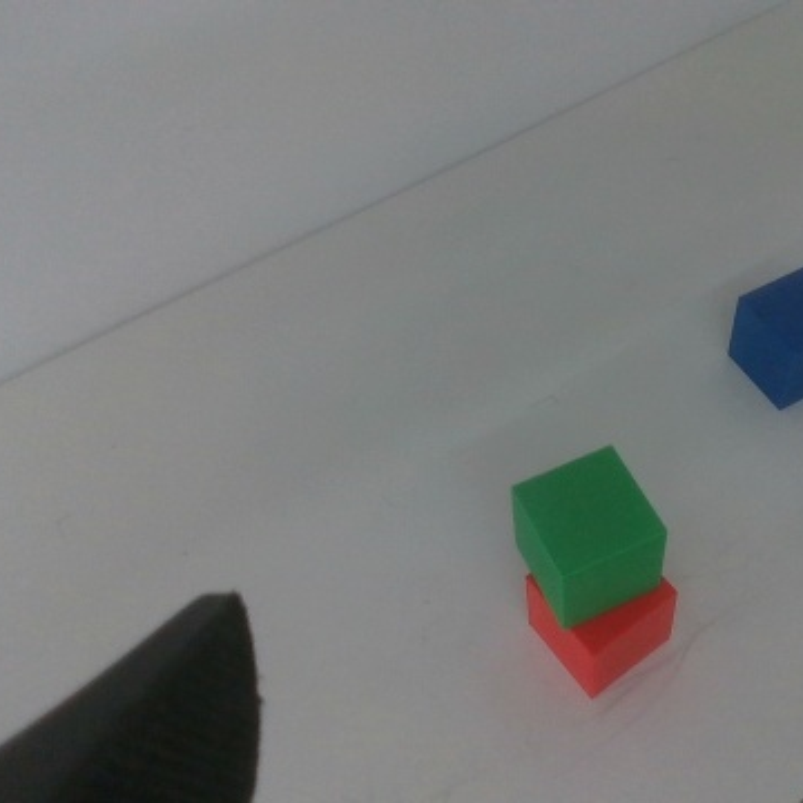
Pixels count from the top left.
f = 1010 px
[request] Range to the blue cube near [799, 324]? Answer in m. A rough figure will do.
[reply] 0.55 m
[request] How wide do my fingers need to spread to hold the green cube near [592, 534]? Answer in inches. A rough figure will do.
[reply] 2 in
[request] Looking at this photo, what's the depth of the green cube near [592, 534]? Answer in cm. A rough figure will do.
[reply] 42 cm
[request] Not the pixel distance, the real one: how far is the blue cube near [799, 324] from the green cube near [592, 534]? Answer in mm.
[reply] 208 mm
